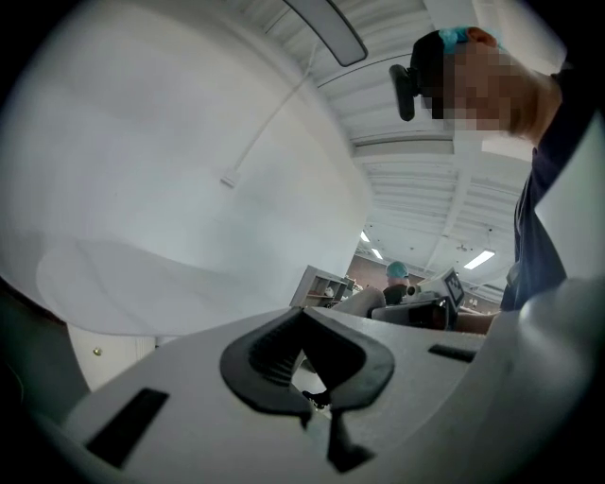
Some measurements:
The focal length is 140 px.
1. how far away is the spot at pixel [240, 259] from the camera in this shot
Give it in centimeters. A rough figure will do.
Depth: 94 cm.
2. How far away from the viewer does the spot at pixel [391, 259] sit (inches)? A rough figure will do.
About 172 in from the camera.
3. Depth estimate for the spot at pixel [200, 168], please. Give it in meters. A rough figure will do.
0.64 m.
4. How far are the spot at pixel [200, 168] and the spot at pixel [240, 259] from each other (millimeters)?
Roughly 619 mm.
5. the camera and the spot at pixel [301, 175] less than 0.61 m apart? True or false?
False
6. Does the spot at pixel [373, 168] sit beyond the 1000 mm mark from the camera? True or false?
True
